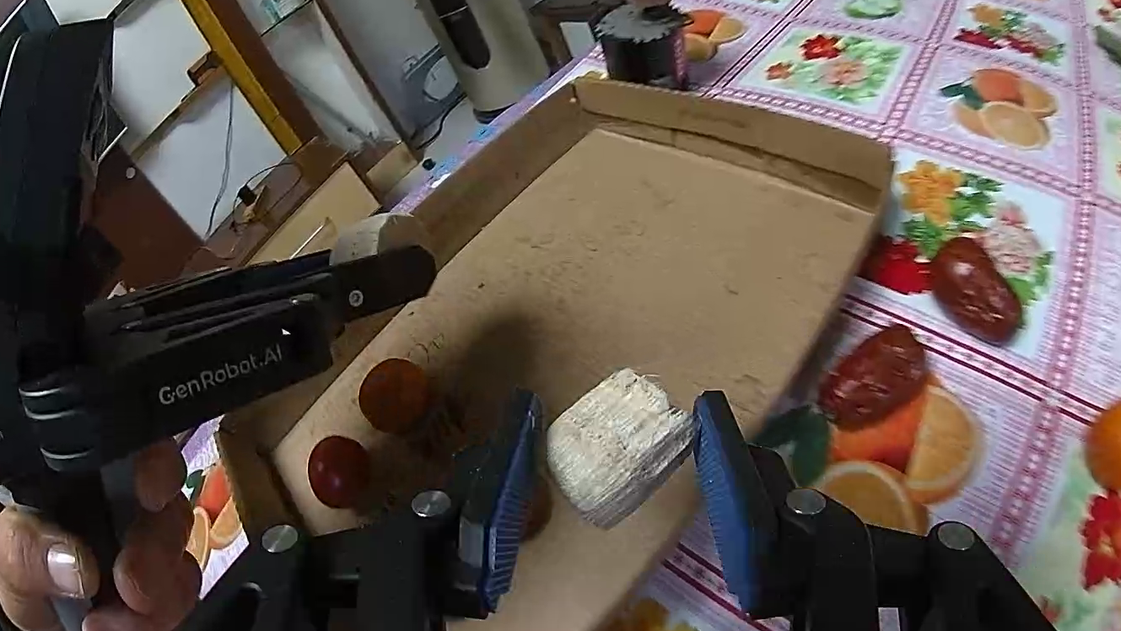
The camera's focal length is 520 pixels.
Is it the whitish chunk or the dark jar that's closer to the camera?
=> The whitish chunk is the nearer one.
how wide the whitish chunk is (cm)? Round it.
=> Maybe 3 cm.
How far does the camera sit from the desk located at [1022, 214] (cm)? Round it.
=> Approximately 20 cm.
